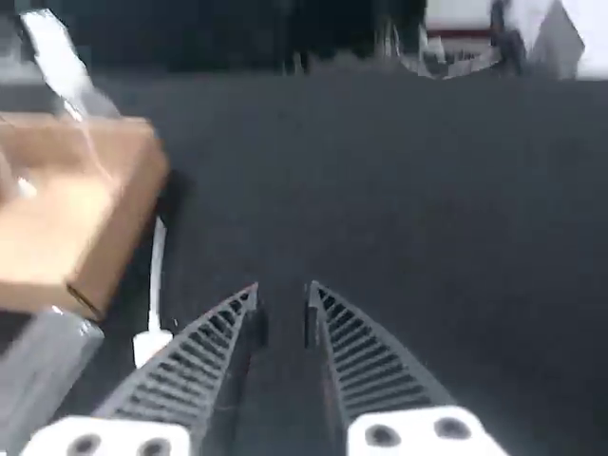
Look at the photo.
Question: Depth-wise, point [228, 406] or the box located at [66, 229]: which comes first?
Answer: point [228, 406]

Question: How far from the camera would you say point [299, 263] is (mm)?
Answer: 313 mm

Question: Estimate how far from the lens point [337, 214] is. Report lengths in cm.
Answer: 33 cm

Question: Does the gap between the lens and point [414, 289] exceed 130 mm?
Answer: yes

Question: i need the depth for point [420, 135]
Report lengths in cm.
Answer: 37 cm

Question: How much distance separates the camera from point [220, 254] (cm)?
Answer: 33 cm

